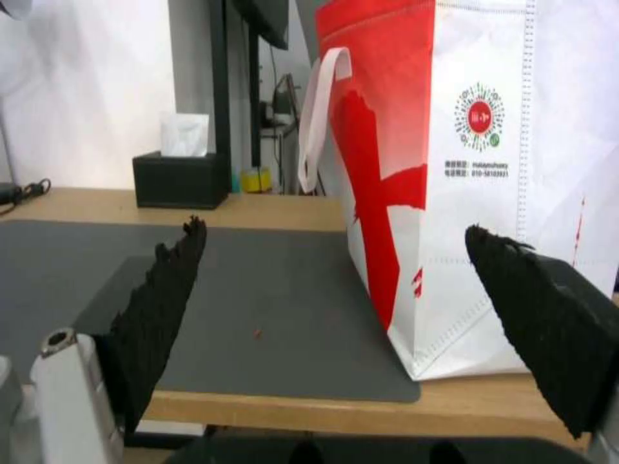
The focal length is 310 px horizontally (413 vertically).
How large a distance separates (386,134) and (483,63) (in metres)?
0.10

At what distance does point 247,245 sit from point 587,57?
515mm

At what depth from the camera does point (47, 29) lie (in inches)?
34.12

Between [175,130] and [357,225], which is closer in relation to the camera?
[357,225]

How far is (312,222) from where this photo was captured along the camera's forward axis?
2.387 feet

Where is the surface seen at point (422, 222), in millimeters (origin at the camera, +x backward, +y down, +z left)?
(-294, -8, -107)

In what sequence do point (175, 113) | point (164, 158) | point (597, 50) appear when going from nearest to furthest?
point (597, 50), point (164, 158), point (175, 113)

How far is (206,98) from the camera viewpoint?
1.09 metres

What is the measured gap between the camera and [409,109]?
0.949ft

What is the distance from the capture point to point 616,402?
7.2 cm

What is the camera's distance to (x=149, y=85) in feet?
2.91

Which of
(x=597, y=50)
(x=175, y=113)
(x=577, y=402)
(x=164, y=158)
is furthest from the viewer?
(x=175, y=113)

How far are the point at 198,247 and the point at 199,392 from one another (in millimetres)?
241

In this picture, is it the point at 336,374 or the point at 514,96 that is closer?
the point at 514,96

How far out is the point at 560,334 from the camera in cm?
8.3

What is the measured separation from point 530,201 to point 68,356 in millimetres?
345

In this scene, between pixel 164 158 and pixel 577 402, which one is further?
pixel 164 158

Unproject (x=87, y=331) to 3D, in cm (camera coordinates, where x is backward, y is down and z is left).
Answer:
(-7.1, 1.7, 5.1)

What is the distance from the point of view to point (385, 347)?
14.71 inches

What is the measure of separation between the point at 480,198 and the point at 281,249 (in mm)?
377

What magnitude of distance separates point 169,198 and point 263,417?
1.957ft

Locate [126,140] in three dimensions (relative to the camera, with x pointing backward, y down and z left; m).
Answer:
(-0.925, -0.209, 0.544)

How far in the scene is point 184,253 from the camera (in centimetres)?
10.5
